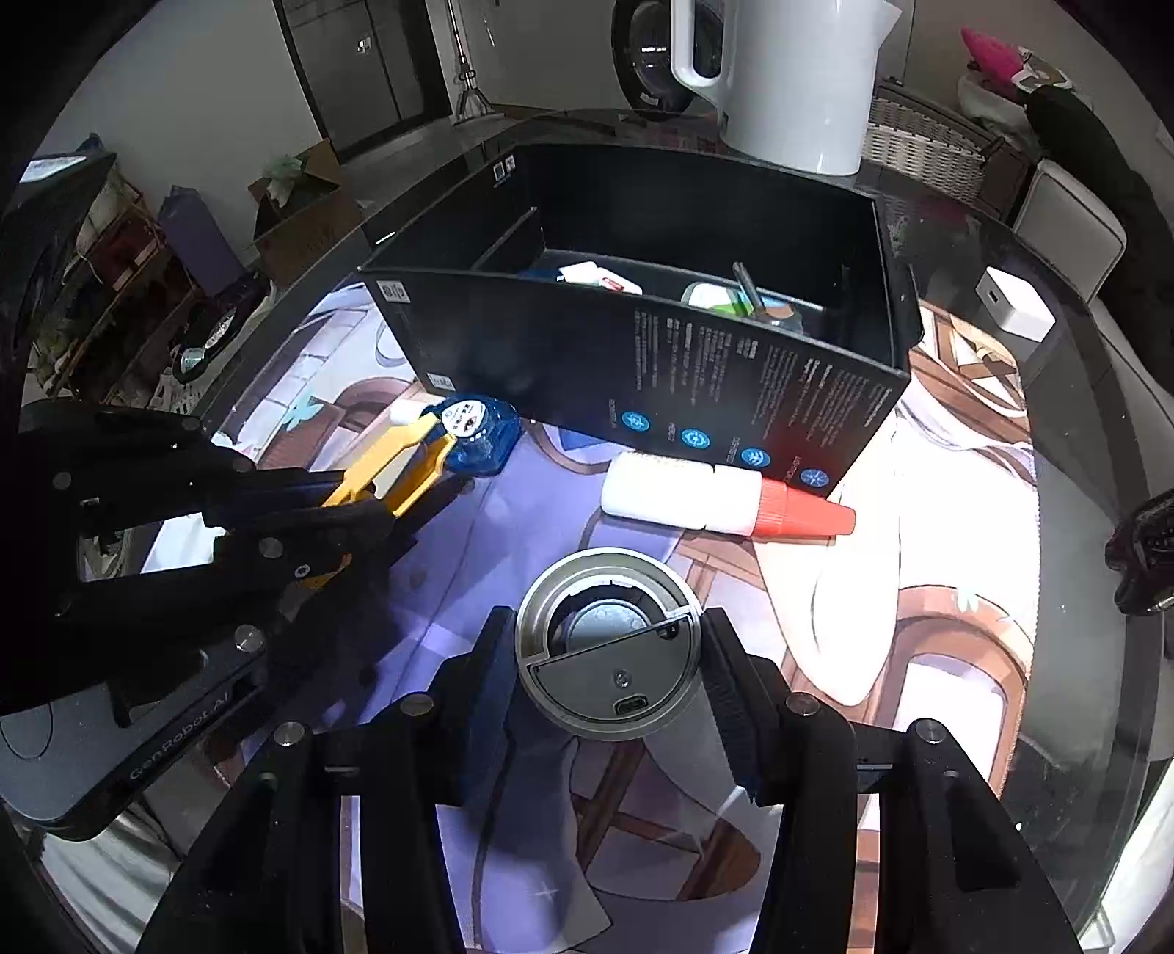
<question>To decrease the gap between the blue tape dispenser and the white glue bottle at (723, 497) by moving only the blue tape dispenser, do I sweep it left or right in the image?</question>
<answer>Right</answer>
<question>Suppose a tracker confused the two and placed the blue tape dispenser at the white glue bottle at (723, 497)'s location. In the image, is its error toward the right or left?</question>
<answer>Right</answer>
